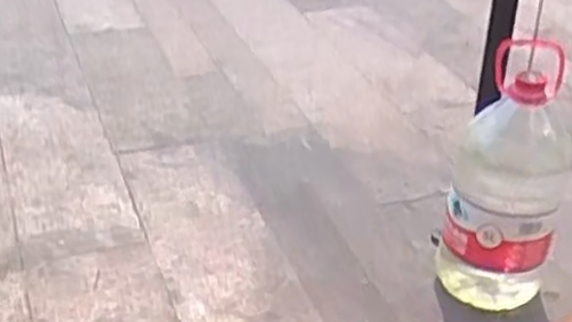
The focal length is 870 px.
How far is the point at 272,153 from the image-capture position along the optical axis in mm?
1539

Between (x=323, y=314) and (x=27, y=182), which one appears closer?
(x=323, y=314)

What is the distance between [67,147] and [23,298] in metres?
0.378

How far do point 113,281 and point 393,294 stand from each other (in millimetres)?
401

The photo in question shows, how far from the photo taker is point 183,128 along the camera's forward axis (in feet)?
5.188

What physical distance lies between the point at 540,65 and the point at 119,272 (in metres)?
0.639

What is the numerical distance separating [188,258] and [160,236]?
0.067 m

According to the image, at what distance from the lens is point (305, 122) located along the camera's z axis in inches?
64.11

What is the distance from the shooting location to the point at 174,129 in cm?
156.5

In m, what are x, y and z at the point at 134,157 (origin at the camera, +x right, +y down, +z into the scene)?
(-0.259, -0.007, 1.479)

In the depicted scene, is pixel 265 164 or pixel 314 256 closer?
pixel 314 256

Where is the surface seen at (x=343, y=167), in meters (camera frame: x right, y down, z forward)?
(0.098, 0.011, 1.525)

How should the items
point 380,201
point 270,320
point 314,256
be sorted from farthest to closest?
1. point 380,201
2. point 314,256
3. point 270,320

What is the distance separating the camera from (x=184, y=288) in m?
1.229

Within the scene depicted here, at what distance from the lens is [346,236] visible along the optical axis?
135.8cm

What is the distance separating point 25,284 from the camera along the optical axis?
1.191 metres

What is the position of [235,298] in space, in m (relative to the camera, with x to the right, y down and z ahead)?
(-0.071, 0.194, 1.224)

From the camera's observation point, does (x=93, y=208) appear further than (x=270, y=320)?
Yes

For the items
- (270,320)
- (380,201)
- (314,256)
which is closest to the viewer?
(270,320)

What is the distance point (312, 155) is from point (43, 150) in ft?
1.511

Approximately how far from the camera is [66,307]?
1164 millimetres

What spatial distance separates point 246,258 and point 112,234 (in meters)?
0.204

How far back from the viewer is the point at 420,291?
1.290 meters
